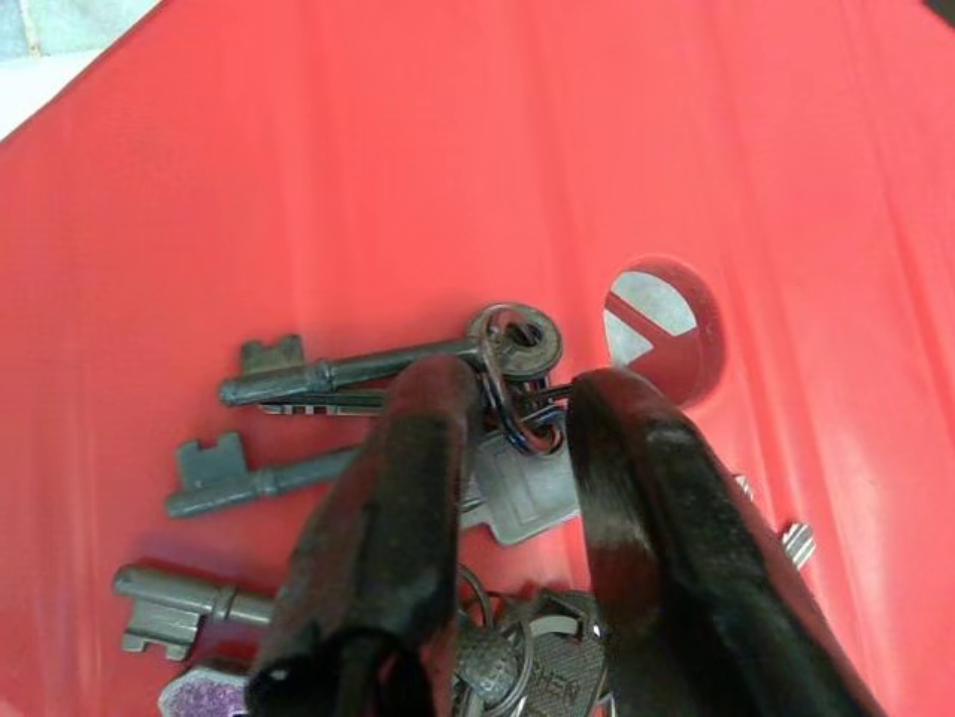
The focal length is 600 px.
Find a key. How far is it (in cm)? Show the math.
Position in the image: (170, 604)
Edges: (179, 660), (196, 579)
Size in the image = √((196 − 179)² + (660 − 579)²) = 83 px
Actual size ≈ 1.3 cm
Distance from the camera = focal length × actual size / size in the image = 600 × 1.3 / 83 = 9.4 cm
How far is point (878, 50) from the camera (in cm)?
16.3
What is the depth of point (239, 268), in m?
0.118
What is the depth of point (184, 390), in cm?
11.2
